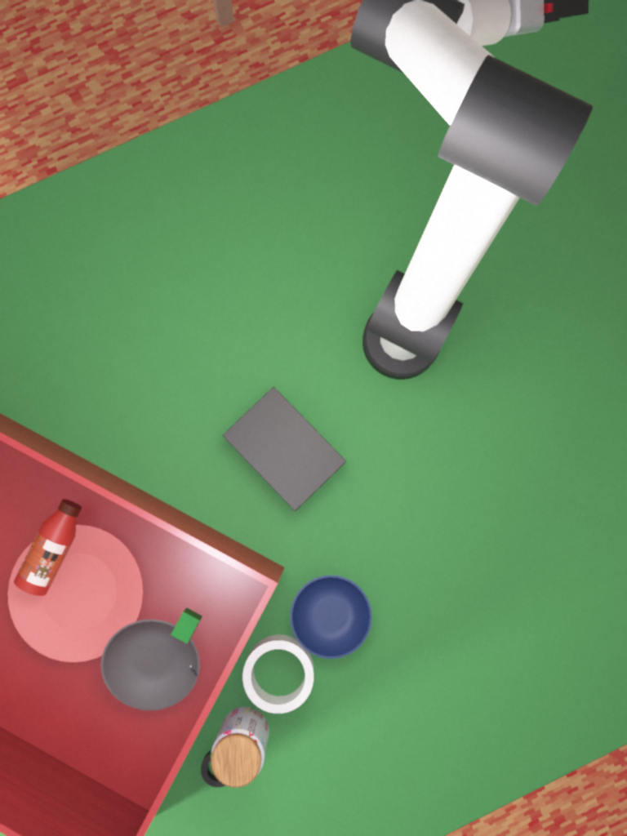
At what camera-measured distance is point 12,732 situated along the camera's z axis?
1119 mm

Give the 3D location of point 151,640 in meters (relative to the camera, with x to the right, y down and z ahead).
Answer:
(-0.232, 0.319, 1.113)

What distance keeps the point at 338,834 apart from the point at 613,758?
1.057 m

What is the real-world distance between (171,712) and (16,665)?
0.770 feet

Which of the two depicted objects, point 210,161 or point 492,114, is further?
point 210,161

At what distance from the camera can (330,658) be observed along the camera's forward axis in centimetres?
110.3

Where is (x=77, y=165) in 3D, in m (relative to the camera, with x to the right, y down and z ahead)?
(-0.367, -0.394, 1.211)

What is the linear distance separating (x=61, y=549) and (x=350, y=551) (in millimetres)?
413

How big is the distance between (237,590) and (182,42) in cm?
157.8

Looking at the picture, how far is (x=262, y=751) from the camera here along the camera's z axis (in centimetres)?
100.7

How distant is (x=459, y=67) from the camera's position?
696 mm

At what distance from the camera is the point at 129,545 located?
1.146 metres

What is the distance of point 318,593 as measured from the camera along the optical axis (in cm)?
113.6

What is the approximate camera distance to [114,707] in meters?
1.122

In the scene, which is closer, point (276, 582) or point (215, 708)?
point (276, 582)

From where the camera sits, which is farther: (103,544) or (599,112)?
(599,112)

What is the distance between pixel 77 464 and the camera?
1.045 meters
